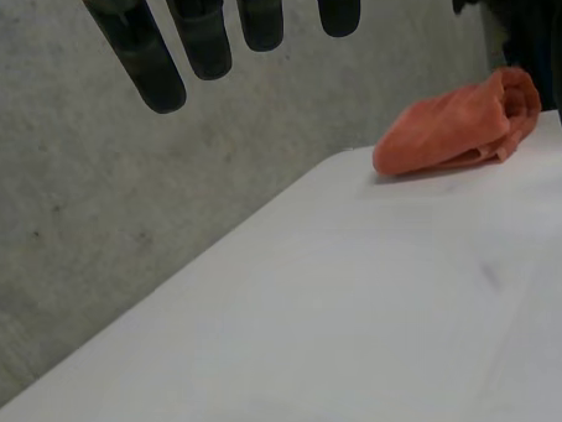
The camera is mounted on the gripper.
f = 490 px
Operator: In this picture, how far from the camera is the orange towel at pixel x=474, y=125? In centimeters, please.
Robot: 60.5
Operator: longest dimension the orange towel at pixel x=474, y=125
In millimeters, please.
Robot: 254
